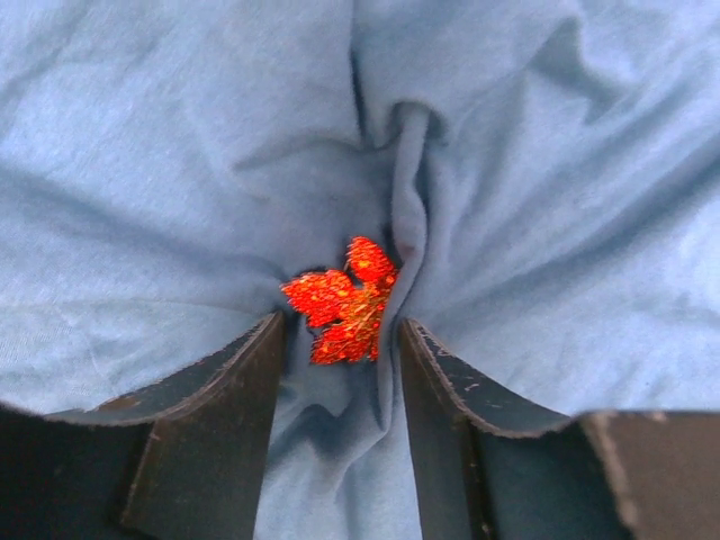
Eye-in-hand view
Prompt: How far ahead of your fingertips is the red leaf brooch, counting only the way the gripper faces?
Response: 0.5 cm

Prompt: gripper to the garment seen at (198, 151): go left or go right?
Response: Left

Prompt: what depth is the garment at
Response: 13.7 cm

